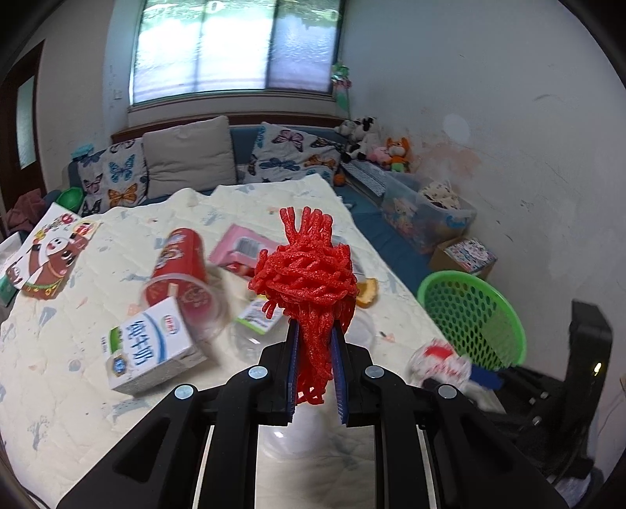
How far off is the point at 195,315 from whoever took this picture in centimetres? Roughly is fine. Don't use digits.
twenty-four centimetres
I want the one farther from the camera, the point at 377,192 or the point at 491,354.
the point at 377,192
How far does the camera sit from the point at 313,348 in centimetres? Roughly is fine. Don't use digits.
eleven centimetres
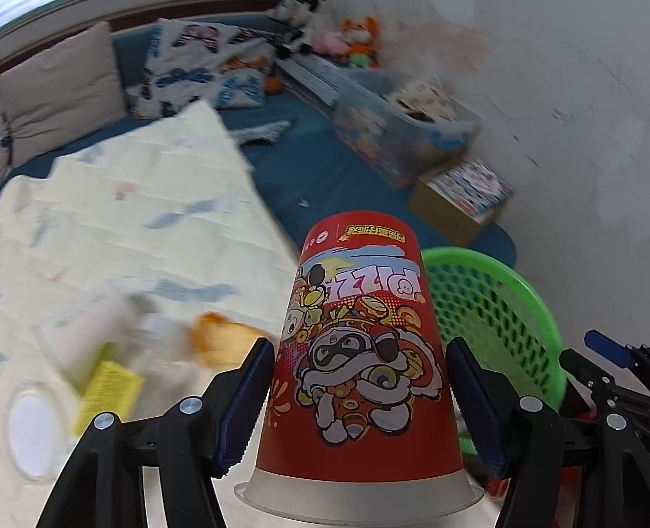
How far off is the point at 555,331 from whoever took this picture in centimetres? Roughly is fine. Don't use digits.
thirty-four centimetres
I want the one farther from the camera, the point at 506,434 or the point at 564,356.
the point at 564,356
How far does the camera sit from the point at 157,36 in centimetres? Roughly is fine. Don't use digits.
ninety-seven centimetres
